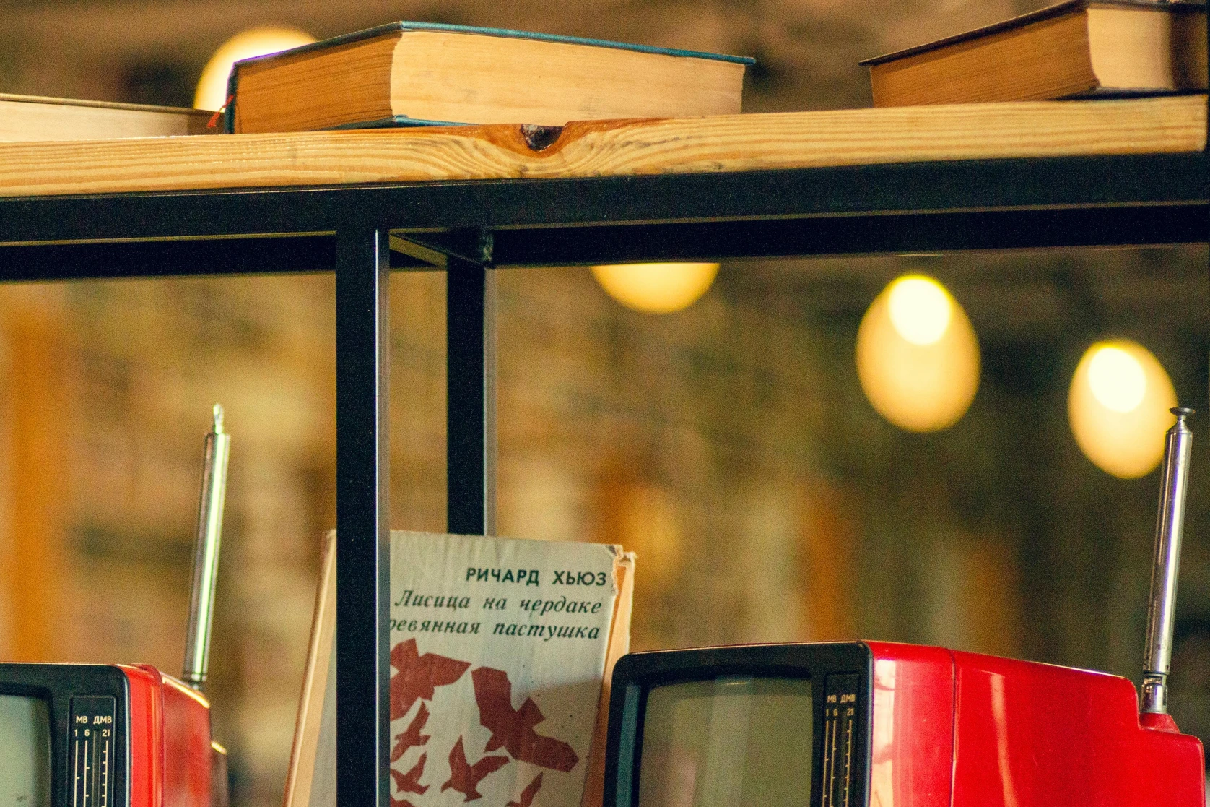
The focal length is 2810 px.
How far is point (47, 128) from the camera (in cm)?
129.2
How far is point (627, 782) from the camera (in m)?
1.25
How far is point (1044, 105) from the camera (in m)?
1.19
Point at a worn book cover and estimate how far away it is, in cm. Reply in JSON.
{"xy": [467, 771], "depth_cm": 130.6}
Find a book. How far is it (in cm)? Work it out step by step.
Position in the image: (475, 80)
Edge pixels: (227, 89), (742, 75)
Apparent size = sqrt((742 - 227)**2 + (89 - 75)**2) = 515 px
Actual size ~ 22.9 cm
Distance from the camera = focal length * actual size / apparent size = 2810 * 22.9 / 515 = 124.9 cm
